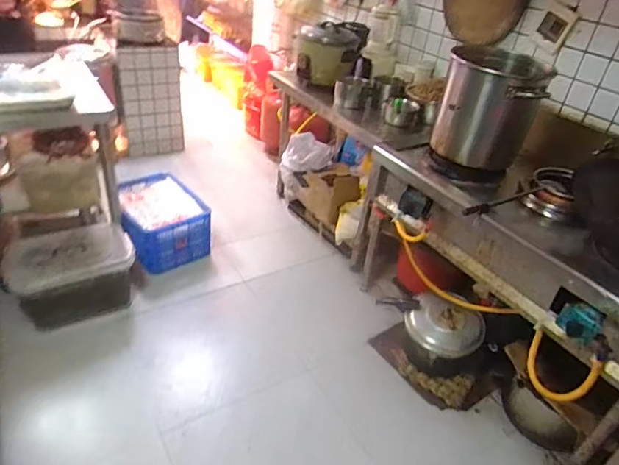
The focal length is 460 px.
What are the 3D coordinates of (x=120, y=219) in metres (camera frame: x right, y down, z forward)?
(-0.859, -0.059, 2.075)

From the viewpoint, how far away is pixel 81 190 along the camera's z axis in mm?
1798

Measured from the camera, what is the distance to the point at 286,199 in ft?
8.940

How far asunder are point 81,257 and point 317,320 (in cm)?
102.1

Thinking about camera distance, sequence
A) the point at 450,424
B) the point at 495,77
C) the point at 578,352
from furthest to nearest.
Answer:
the point at 450,424
the point at 495,77
the point at 578,352

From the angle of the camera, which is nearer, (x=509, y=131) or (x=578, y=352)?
(x=578, y=352)

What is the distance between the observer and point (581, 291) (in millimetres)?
1236

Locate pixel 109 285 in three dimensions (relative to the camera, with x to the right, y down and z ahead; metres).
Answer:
(-0.790, 0.210, 1.797)

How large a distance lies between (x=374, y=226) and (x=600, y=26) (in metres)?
1.098

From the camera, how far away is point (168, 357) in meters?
1.820

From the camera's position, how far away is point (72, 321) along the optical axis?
1.867 meters

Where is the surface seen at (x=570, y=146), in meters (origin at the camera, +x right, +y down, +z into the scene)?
(0.905, -0.300, 1.581)

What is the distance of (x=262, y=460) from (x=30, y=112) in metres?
1.475

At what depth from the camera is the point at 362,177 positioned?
7.227 feet

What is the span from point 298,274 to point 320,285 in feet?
0.400

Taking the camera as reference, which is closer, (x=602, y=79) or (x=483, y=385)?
(x=602, y=79)

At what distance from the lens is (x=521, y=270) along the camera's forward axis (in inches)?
54.50

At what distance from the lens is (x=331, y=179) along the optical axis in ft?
7.353

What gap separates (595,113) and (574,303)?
772mm

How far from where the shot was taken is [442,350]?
5.637 feet

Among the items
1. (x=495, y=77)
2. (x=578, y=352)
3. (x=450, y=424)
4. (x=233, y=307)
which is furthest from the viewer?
(x=233, y=307)

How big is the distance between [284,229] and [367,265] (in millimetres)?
616

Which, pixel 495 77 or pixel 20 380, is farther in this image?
pixel 20 380
